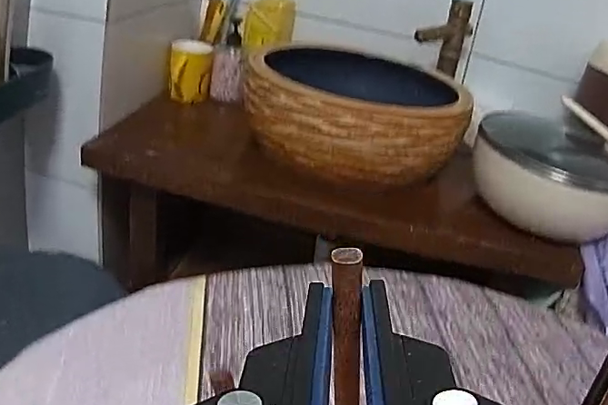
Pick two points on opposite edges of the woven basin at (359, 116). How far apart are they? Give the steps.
Actual size ~ 34.8 cm
Edge pixels: (241, 91), (458, 145)
Apparent size = sqrt((458 - 241)**2 + (145 - 91)**2) = 224 px
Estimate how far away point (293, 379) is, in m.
0.087
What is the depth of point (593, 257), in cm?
78.9
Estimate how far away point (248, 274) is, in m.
0.589
